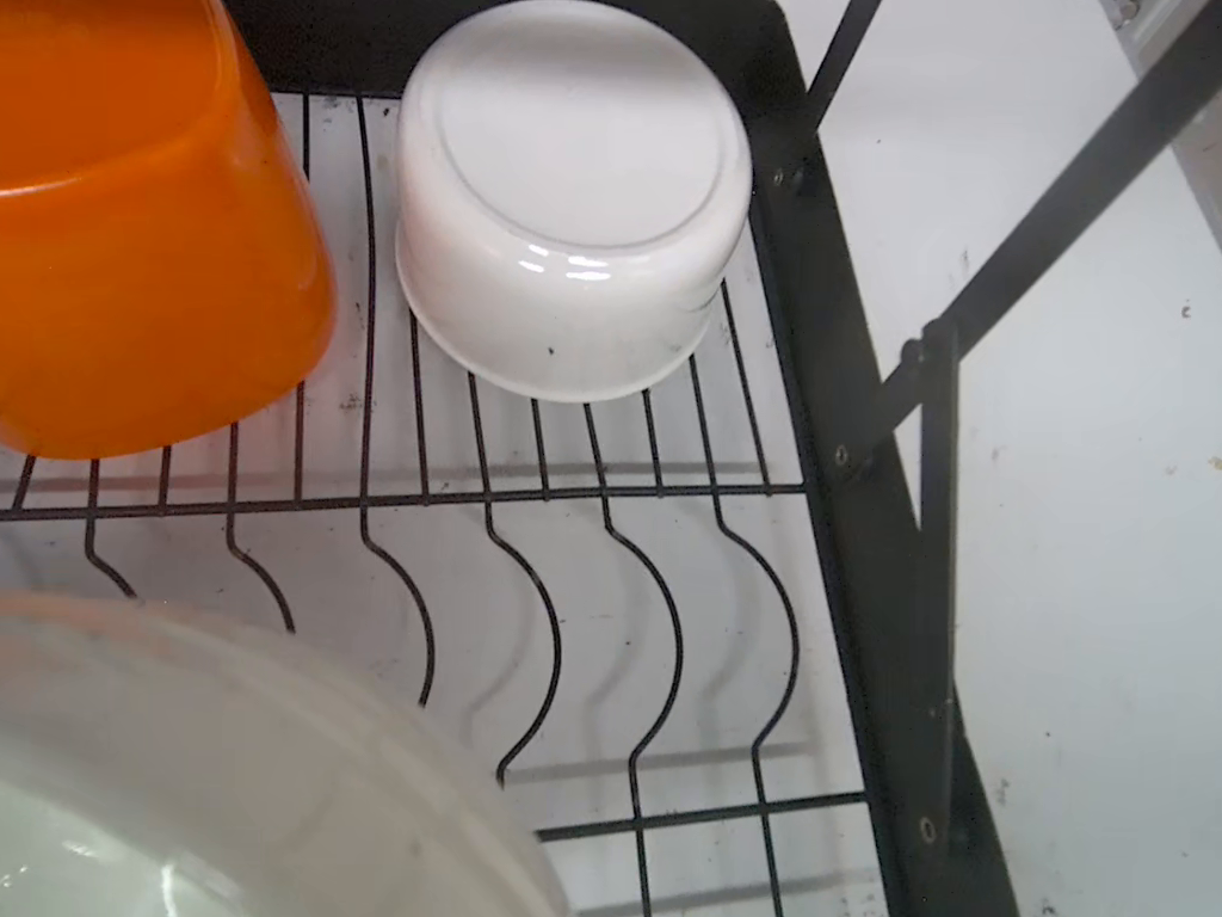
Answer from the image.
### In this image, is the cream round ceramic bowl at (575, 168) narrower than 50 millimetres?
no

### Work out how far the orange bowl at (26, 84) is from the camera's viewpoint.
167 millimetres

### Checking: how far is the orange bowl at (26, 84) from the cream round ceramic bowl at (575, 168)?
123 millimetres

